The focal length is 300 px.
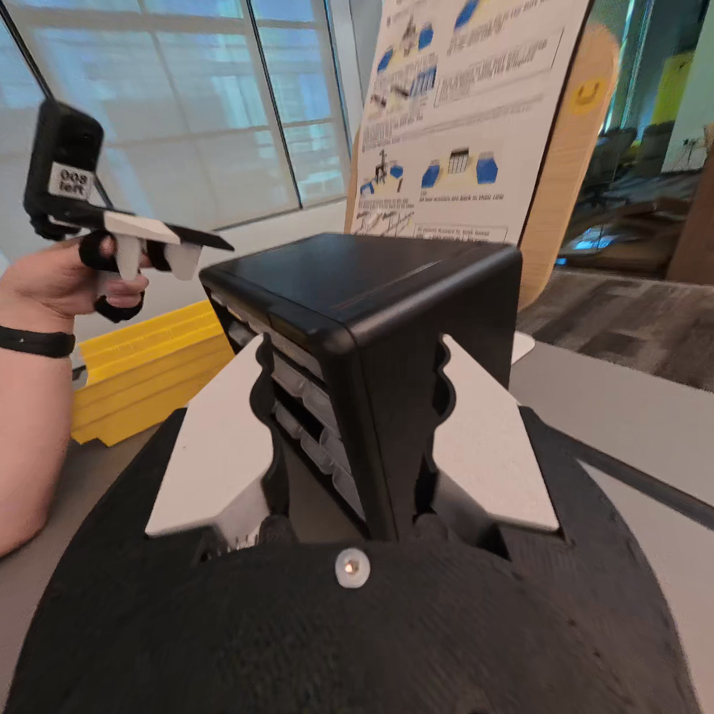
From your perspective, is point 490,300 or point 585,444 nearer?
point 490,300

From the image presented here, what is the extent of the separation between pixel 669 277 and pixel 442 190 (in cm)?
254.7

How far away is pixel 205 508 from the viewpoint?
6.3 centimetres

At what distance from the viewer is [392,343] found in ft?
0.521

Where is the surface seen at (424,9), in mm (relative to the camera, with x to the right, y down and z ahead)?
(79, -409, 358)

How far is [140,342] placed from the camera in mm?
571

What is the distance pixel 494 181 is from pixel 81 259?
0.401m

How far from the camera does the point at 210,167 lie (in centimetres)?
256.2

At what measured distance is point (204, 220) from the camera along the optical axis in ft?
8.694

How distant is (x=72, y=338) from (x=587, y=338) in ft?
6.710

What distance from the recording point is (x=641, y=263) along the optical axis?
2101 millimetres

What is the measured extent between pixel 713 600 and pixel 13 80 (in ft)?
11.162

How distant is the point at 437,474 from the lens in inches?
2.74

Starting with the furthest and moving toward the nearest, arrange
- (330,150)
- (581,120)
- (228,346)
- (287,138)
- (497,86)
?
(330,150), (287,138), (228,346), (497,86), (581,120)

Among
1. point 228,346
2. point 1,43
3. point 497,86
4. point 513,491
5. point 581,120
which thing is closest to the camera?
point 513,491

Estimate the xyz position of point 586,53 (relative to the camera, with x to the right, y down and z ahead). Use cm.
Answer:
(17.6, -23.2, 23.2)

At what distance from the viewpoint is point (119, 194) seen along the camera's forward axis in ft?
7.478

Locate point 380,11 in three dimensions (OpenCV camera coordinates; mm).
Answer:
(187, -2855, 2507)

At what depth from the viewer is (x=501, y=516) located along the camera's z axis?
0.201 feet

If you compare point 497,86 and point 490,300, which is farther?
point 497,86

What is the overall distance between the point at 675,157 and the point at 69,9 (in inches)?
279.22

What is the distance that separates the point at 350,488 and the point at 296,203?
130.80 inches

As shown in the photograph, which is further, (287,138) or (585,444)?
(287,138)
